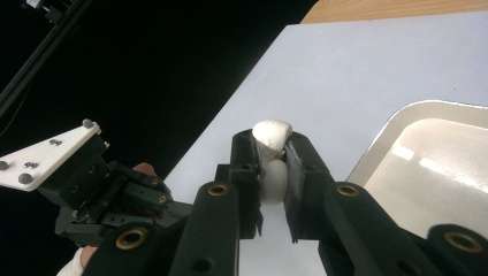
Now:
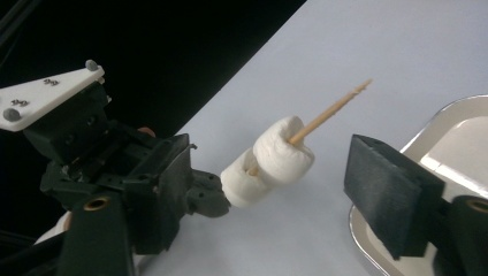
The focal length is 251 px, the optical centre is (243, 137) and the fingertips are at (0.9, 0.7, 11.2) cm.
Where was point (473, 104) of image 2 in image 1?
[415, 109]
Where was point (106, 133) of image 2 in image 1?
[107, 176]
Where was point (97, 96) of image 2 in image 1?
[96, 146]
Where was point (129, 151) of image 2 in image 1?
[128, 190]
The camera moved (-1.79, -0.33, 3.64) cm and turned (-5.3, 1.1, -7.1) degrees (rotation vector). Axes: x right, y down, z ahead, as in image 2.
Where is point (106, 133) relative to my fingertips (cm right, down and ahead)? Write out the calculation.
In image 1: (107, 176)
Lens distortion: small
With the camera's turn undone = (107, 176) rotated by (5.3, -1.1, 7.1) degrees = (99, 135)
Parallax in x = 99 − 106 = -7 px, too small to triangulate
Depth by eye ≈ 18.5 cm
Right of the camera = (x − centre x) × depth / focal length = (106 − 243) × 18.5 / 251 = -10.1 cm
Down from the camera = (y − centre y) × depth / focal length = (133 − 137) × 18.5 / 251 = -0.3 cm
Offset = (right, down, depth) − fingertips = (-10.1, -0.3, 18.5) − (0.9, 0.7, 11.2) = (-11.0, -1.0, 7.3) cm
Between the fingers? no
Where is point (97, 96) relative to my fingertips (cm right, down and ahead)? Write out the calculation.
In image 1: (96, 146)
Lens distortion: small
With the camera's turn undone = (96, 146) rotated by (5.3, -1.1, 7.1) degrees = (90, 104)
Parallax in y = 104 − 96 = 8 px, too small to triangulate
Depth by eye ≈ 17.1 cm
Right of the camera ≈ -10.1 cm
Down from the camera ≈ -2.9 cm
Offset = (right, down, depth) − fingertips = (-10.1, -2.9, 17.1) − (0.9, 0.7, 11.2) = (-11.0, -3.6, 5.9) cm
Between the fingers? no
